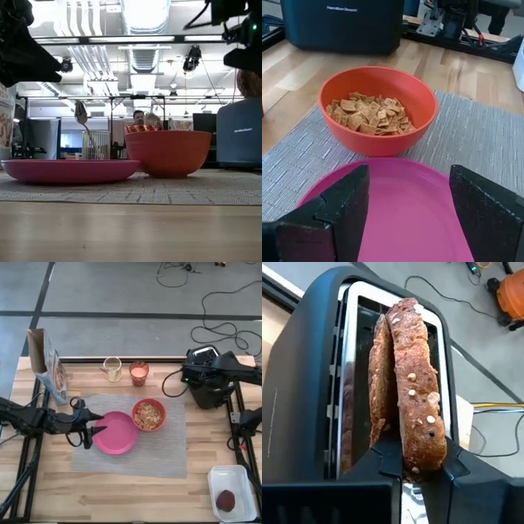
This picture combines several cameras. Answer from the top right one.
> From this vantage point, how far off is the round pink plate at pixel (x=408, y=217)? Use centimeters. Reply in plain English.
That's 26cm.
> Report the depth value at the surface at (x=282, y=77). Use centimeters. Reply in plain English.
Looks like 43cm.
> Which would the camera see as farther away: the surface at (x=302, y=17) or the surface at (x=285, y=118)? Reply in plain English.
The surface at (x=302, y=17) is further.
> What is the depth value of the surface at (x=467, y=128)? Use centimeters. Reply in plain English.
Maybe 39cm.
